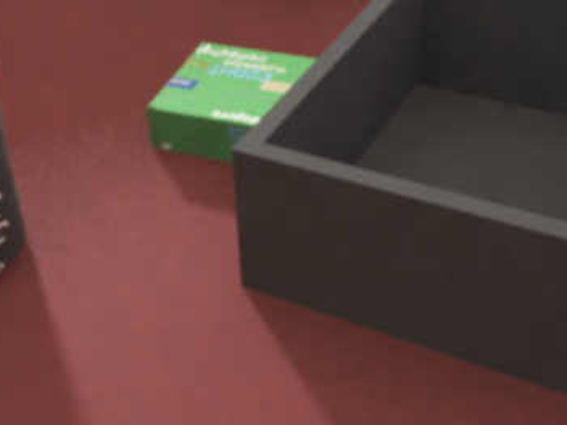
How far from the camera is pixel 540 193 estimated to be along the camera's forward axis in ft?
1.69

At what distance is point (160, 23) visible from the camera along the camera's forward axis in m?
0.67

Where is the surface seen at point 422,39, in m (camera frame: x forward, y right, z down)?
(0.580, 0.076, -0.095)

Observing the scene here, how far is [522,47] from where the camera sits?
55.5 cm

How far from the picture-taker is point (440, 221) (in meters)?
0.40

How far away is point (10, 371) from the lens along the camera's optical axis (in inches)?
16.99

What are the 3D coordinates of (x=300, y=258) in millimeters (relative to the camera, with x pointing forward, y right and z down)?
(442, 7, 19)

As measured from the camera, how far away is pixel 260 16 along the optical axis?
676 mm

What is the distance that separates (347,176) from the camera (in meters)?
0.41

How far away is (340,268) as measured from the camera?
1.425 feet

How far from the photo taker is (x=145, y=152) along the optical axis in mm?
557
